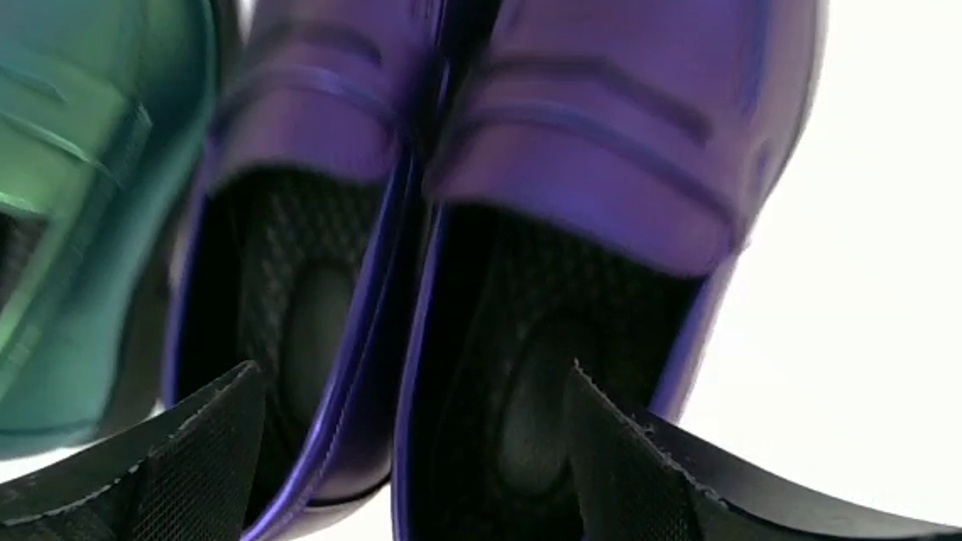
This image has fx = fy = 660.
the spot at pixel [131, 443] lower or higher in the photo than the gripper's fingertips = lower
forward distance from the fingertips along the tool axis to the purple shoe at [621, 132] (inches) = 2
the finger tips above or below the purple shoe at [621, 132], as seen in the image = below
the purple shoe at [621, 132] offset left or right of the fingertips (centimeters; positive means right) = 5
